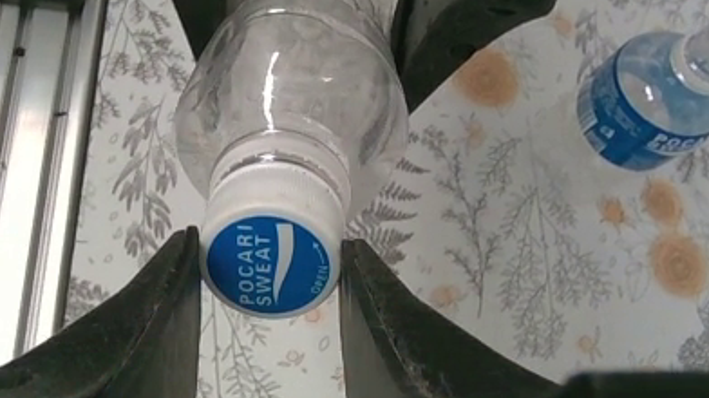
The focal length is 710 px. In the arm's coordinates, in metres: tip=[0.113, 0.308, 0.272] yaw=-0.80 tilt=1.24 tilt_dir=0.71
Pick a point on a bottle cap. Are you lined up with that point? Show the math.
Bottle cap: at (270, 265)
Going straight down, the gripper lands at: (273, 253)
Offset right in the picture ~ -0.002 m
Offset up in the picture ~ -0.005 m
Picture right, in the arm's axes = (cos(yaw), sin(yaw)) = (cos(-0.80), sin(-0.80)) = (0.697, -0.717)
Picture up, in the arm's axes = (-sin(yaw), cos(yaw)) = (0.717, 0.697)
Move = offset right * picture right + offset up * picture up = -0.002 * (0.697, -0.717) + (-0.005) * (0.717, 0.697) = (-0.005, -0.002) m
Target = tip + move = (0.113, 0.308) + (-0.005, -0.002) = (0.108, 0.306) m
Distance to move = sqrt((-0.005)**2 + (-0.002)**2) = 0.005 m
Lined up (within 0.02 m)? 0.005 < 0.02, so yes
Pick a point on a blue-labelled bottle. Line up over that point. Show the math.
Blue-labelled bottle: at (650, 102)
Going straight down, the gripper lands at: (273, 253)
Offset right in the picture ~ 0.209 m
Offset up in the picture ~ 0.119 m
Picture right, in the arm's axes = (cos(yaw), sin(yaw)) = (cos(-0.80), sin(-0.80)) = (0.697, -0.717)
Picture up, in the arm's axes = (-sin(yaw), cos(yaw)) = (0.717, 0.697)
Move = offset right * picture right + offset up * picture up = 0.209 * (0.697, -0.717) + 0.119 * (0.717, 0.697) = (0.231, -0.067) m
Target = tip + move = (0.113, 0.308) + (0.231, -0.067) = (0.344, 0.241) m
Distance to move = sqrt(0.231**2 + (-0.067)**2) = 0.241 m
Already lined up (within 0.02 m)? 0.241 >= 0.02, so no
